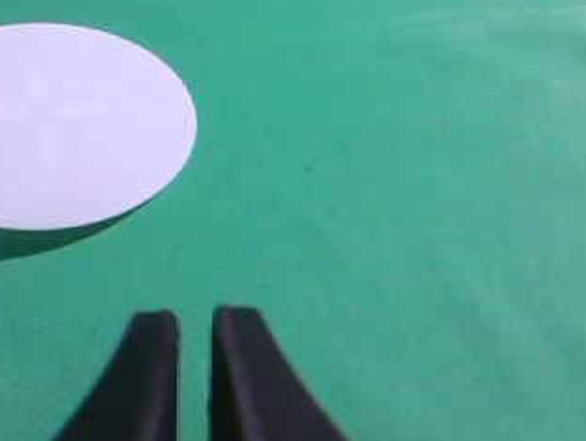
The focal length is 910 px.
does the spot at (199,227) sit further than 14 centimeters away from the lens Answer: yes
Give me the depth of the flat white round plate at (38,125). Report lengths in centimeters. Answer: about 33.1 centimeters
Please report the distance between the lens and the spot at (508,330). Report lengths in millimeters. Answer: about 280 millimeters
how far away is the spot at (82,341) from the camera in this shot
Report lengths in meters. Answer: about 0.270 meters
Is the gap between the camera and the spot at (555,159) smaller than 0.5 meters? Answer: yes
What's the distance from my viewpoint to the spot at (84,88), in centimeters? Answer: about 34.8 centimeters
